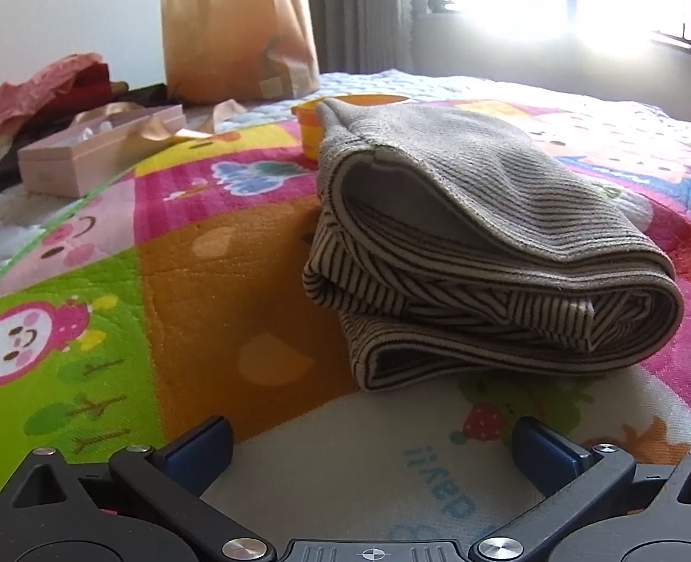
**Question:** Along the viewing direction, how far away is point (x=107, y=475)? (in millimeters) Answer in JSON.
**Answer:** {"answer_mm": 81}

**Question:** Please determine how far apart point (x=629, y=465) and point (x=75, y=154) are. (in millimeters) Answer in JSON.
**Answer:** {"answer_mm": 558}

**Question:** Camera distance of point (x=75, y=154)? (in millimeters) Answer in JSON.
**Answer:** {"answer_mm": 431}

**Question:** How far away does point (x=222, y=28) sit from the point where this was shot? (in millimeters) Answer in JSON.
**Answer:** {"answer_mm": 785}

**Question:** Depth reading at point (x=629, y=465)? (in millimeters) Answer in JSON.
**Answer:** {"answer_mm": 74}

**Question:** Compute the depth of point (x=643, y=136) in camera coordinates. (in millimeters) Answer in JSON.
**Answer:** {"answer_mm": 551}

